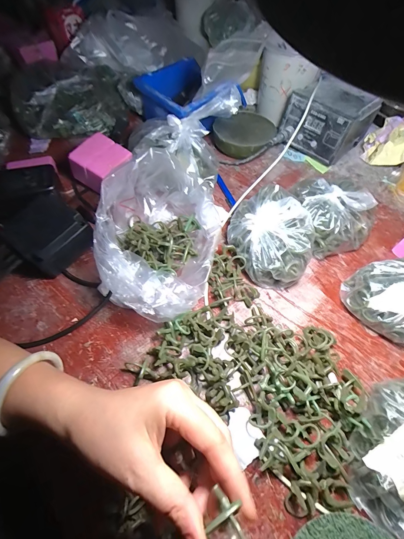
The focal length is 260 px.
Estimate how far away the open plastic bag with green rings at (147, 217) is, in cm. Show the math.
Edge pixels: (176, 118), (140, 315)
True size ≈ 26.2 cm
Apparent size = √((176 − 140)² + (315 − 118)²) = 200 px
Depth = focal length × true size / apparent size = 260 × 26.2 / 200 = 34.1 cm
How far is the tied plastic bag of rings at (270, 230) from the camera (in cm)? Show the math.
Edge pixels: (243, 201), (297, 282)
True size ≈ 12.5 cm
Apparent size = √((297 − 243)² + (282 − 201)²) = 97 px
Depth = focal length × true size / apparent size = 260 × 12.5 / 97 = 33.5 cm
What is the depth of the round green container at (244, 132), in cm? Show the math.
Edge pixels: (212, 134), (276, 134)
True size ≈ 12.0 cm
Apparent size = 276 − 212 = 64 px
Depth = focal length × true size / apparent size = 260 × 12.0 / 64 = 48.8 cm
